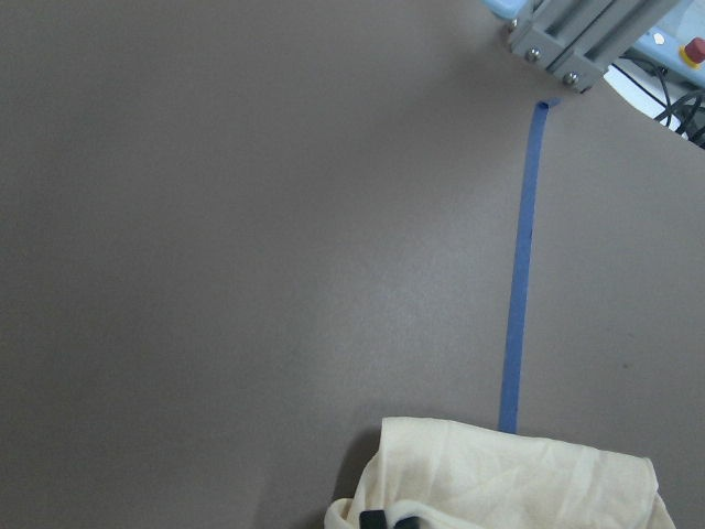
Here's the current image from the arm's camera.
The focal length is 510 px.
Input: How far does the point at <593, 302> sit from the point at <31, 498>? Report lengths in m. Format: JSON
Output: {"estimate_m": 0.274}
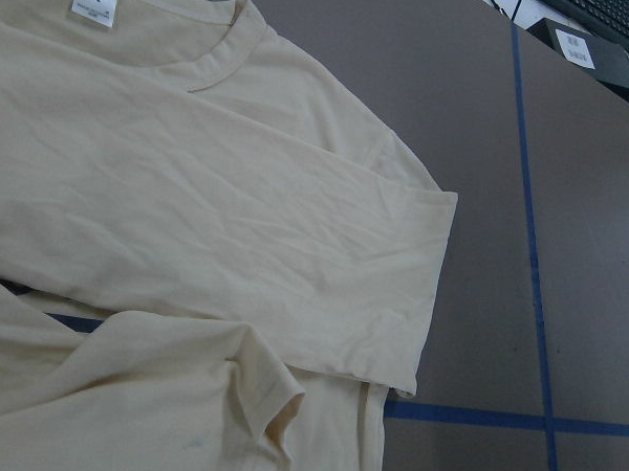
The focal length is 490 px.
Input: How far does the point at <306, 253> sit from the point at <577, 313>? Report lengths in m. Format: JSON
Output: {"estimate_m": 0.278}
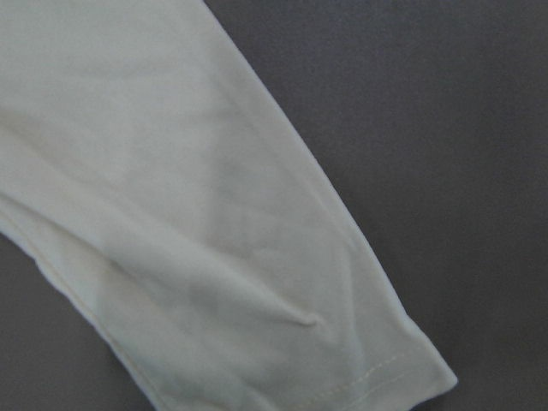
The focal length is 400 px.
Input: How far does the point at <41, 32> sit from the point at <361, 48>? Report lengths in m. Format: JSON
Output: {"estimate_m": 0.117}
